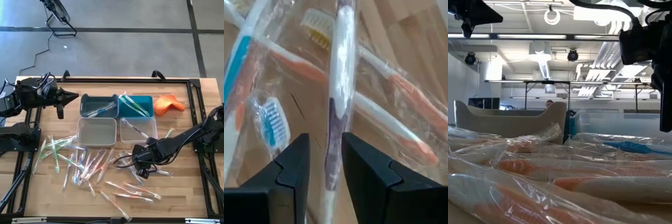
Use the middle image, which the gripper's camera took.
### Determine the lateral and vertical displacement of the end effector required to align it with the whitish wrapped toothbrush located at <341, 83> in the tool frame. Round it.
Right by 0 inches, then up by 1 inch

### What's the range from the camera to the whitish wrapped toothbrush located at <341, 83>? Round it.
5 inches

